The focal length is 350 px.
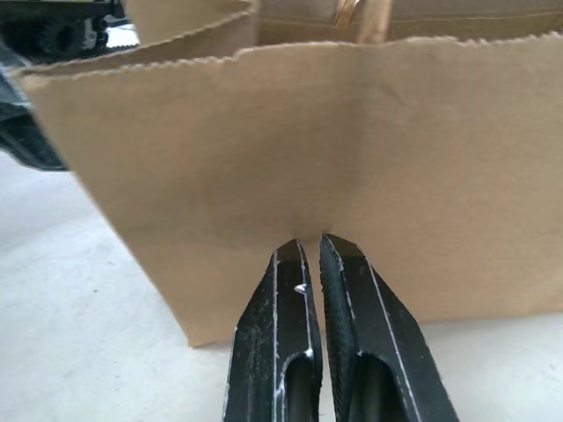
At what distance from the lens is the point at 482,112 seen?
0.233ft

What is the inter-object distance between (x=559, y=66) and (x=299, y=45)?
0.163 feet

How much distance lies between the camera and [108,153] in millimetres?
72

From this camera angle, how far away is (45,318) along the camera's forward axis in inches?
6.79

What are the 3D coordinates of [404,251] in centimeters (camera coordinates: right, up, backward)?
(3.7, -1.2, -10.1)

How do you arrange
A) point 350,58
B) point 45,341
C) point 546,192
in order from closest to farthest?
point 350,58, point 546,192, point 45,341

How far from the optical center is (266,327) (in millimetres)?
62

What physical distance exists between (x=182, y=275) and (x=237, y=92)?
0.06m

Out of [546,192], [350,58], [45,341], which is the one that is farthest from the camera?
[45,341]

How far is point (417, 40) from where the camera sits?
0.197 ft

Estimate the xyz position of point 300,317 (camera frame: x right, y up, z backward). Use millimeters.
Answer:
(4, -20, -63)

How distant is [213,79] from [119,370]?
14.1cm

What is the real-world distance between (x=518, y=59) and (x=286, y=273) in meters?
0.06

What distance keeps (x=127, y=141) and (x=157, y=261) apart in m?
0.04

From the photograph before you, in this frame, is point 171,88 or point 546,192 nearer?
point 171,88

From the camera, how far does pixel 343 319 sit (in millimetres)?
65

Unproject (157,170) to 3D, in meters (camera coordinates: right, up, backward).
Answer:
(-0.025, 0.009, -0.074)

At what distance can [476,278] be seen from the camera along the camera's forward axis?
4.55 inches

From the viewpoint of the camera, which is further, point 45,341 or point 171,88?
point 45,341

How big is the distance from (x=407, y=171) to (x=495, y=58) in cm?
2.8

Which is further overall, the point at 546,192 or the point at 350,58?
the point at 546,192

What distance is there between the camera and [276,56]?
0.200 feet

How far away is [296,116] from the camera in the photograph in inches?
2.71
